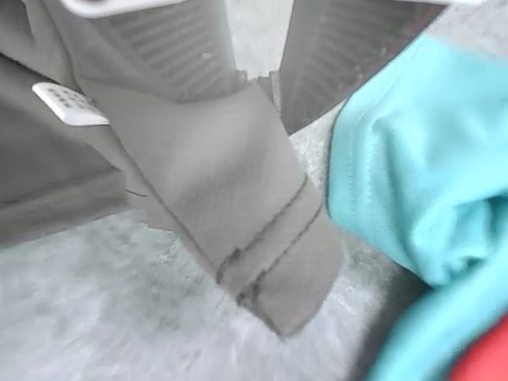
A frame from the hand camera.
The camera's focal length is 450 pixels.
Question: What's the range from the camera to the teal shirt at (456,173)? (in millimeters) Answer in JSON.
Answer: {"value_mm": 152}

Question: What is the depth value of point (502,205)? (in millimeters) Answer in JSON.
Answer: {"value_mm": 158}

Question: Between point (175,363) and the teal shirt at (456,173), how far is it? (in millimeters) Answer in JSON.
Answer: {"value_mm": 118}

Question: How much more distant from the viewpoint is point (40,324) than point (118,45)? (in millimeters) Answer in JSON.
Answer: {"value_mm": 79}

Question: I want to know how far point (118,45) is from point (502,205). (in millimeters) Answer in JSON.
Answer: {"value_mm": 134}

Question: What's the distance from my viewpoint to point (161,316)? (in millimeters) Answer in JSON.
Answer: {"value_mm": 170}

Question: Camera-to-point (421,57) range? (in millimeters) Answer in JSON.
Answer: {"value_mm": 191}

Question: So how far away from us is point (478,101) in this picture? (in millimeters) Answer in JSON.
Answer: {"value_mm": 175}

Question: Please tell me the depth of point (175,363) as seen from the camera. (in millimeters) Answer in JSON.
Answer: {"value_mm": 166}

